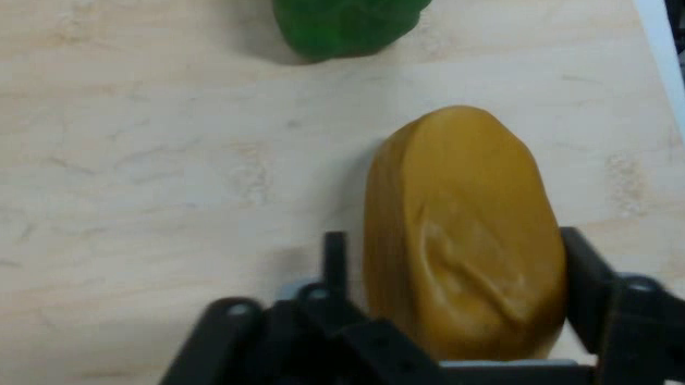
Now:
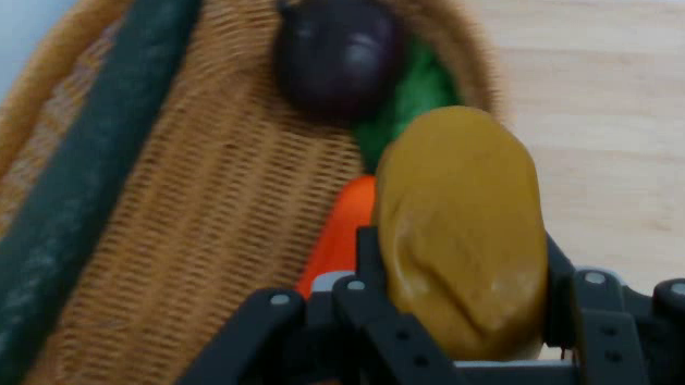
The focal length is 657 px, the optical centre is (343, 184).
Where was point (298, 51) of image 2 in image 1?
out of view
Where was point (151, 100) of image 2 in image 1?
out of view
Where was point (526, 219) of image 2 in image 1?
moved
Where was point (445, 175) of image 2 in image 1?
moved
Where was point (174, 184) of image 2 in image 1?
out of view
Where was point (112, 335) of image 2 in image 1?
out of view
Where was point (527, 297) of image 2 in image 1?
moved
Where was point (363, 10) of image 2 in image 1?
out of view
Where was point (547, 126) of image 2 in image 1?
out of view
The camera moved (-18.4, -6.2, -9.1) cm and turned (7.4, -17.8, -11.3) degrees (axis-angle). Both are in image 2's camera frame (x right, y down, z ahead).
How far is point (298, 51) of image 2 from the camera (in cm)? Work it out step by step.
Same point in image 1: out of view, so can't triangulate
Depth by eye ≈ 38.2 cm
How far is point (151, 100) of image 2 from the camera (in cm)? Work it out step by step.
Same point in image 1: out of view, so can't triangulate
Depth by eye ≈ 35.0 cm
